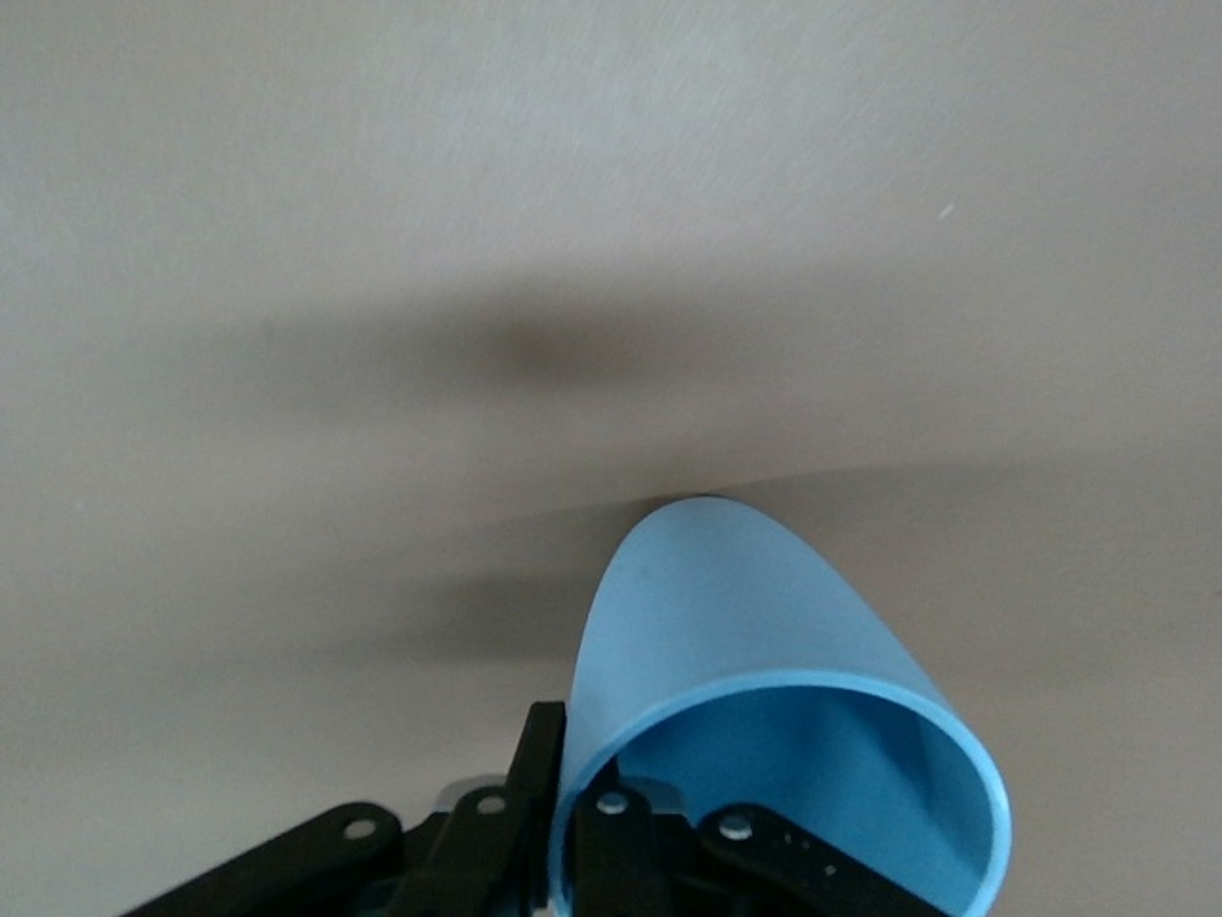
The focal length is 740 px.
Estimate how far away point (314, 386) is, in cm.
20.4
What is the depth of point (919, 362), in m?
0.206
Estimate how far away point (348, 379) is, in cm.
20.4
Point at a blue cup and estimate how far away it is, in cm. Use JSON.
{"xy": [739, 679], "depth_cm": 11.2}
